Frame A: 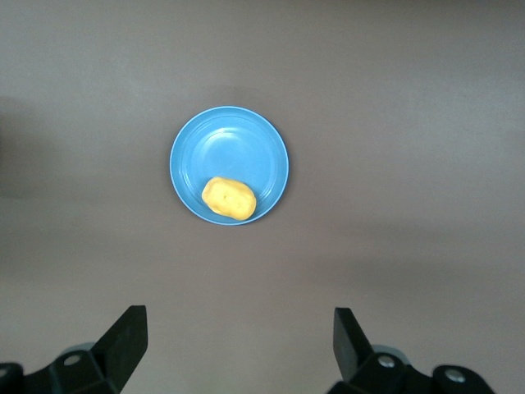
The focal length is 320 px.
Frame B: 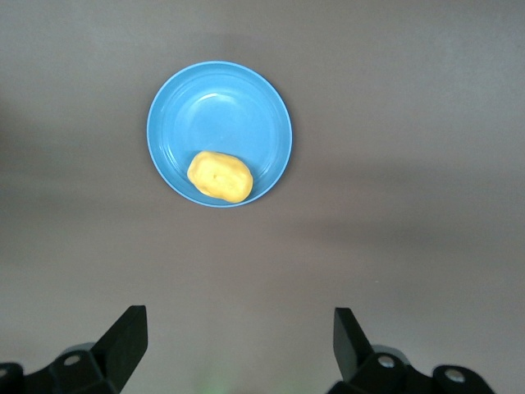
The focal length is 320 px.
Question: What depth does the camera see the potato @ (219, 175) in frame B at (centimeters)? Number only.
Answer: 41.9

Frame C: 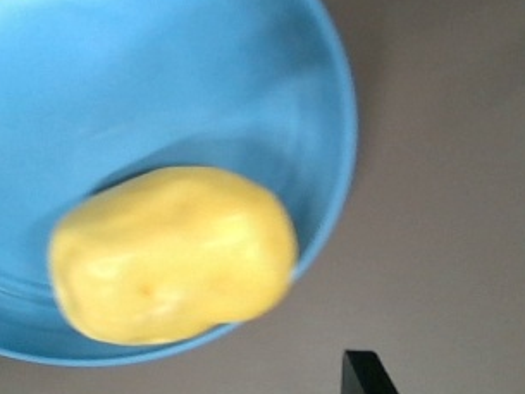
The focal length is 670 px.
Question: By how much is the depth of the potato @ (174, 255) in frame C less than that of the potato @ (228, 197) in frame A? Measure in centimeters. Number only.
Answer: 28.3

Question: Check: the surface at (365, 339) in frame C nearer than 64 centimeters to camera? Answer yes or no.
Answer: yes

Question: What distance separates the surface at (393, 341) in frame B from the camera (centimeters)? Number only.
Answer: 56.0

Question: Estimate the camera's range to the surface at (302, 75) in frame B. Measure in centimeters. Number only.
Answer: 42.8

